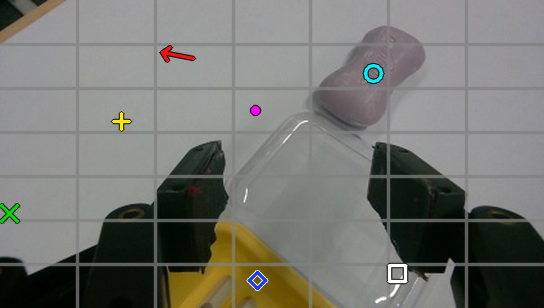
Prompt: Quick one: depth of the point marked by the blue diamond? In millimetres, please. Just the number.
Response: 165

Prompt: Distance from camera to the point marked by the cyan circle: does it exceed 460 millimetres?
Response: no

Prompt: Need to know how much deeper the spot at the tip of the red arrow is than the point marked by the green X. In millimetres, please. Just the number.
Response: 58

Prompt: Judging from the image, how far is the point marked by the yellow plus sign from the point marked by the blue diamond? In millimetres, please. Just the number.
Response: 168

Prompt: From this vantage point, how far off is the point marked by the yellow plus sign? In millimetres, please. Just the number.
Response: 230

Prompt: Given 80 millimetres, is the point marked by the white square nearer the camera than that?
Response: no

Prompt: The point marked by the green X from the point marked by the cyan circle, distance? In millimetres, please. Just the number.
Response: 283

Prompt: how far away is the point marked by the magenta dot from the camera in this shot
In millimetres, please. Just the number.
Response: 227

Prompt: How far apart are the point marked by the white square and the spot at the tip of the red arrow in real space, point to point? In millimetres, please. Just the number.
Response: 264

